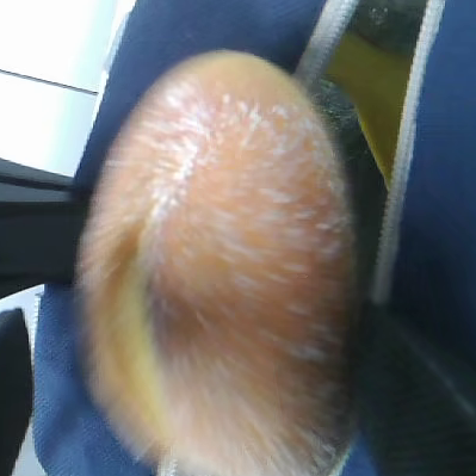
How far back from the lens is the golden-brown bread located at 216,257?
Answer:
115 millimeters.
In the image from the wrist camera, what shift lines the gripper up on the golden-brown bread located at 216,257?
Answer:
5 millimeters to the right / 20 millimeters up.
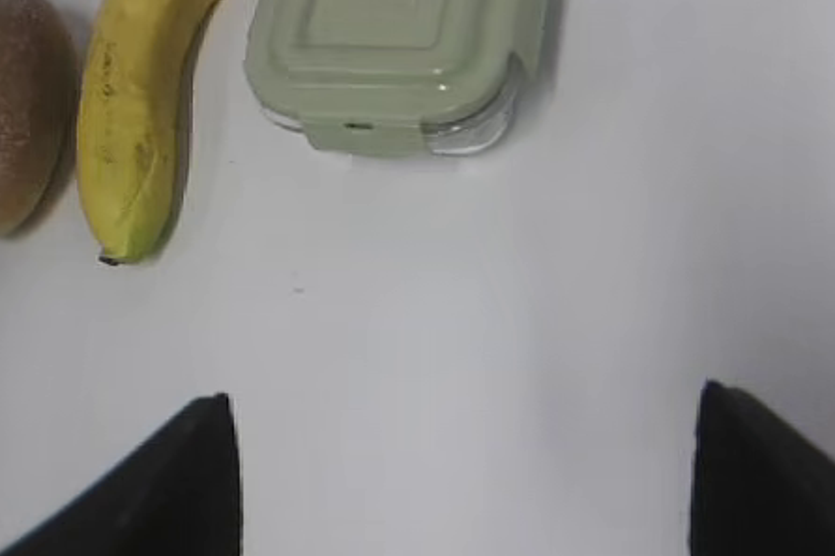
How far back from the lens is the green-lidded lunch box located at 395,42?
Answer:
324 millimeters.
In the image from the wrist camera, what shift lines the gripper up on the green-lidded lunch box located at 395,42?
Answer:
20 millimeters to the left / 11 millimeters up.
